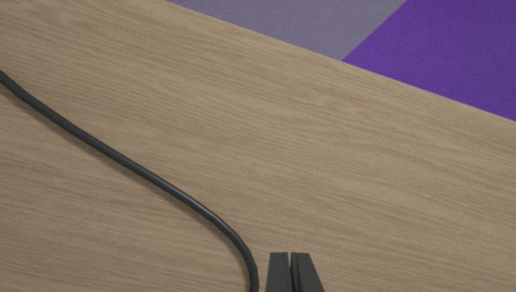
<question>In the left-right direction, how far is the point at 173,142 from the fingers?
[A] left: 7.3 cm [B] right: 7.3 cm</question>
<answer>A</answer>
<question>What distance along the pointing axis separates the jaws from the point at 181,176?
[A] 10.5 cm [B] 6.5 cm [C] 17.0 cm</question>
<answer>A</answer>
<question>Tell me the sideways distance I'd have to cover to line up with the point at 181,176.
[A] left: 6.6 cm [B] right: 6.6 cm</question>
<answer>A</answer>
<question>Please tell me the depth of the point at 278,243 as seen from the camera.
[A] 16.0 cm [B] 22.7 cm</question>
<answer>B</answer>
<question>Compute the distance along the gripper's forward axis from the finger tips to the point at 173,142.
[A] 6.0 cm [B] 11.5 cm</question>
<answer>B</answer>
